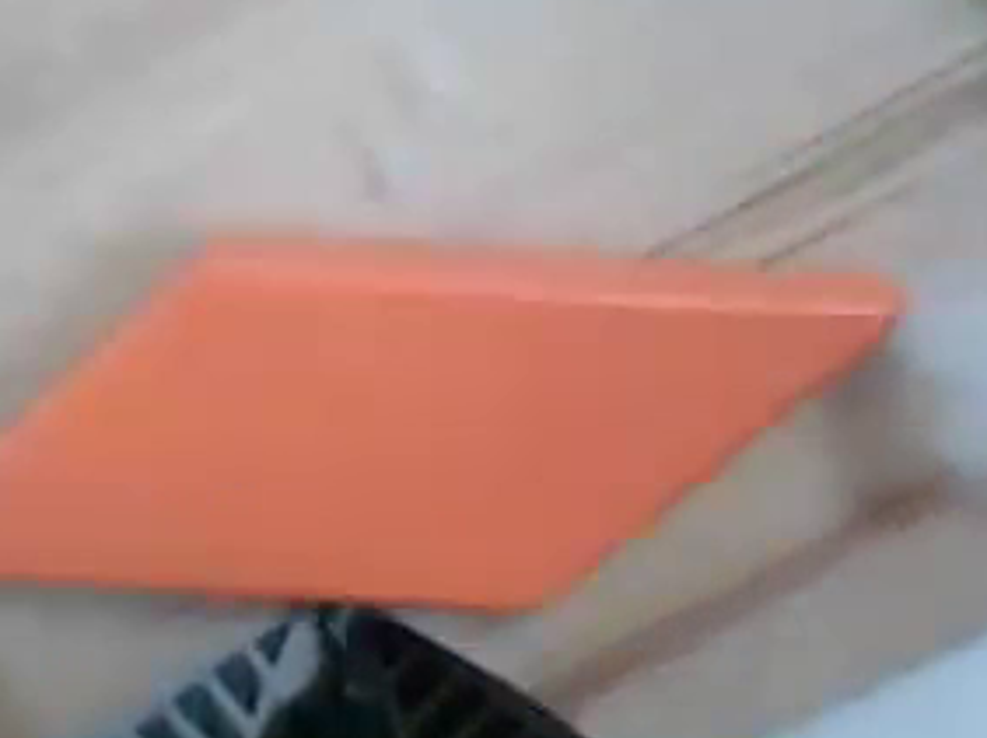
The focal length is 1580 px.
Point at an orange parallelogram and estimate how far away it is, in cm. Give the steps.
Location: (316, 421)
Edges: (380, 602), (400, 245)
Size in the image = sqrt((400 - 380)^2 + (602 - 245)^2) = 358 px
Physical size ≈ 2.9 cm
Depth = focal length * physical size / size in the image = 1580 * 2.9 / 358 = 12.8 cm
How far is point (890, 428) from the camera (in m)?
0.13
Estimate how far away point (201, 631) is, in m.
0.14
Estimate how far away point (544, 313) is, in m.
0.12
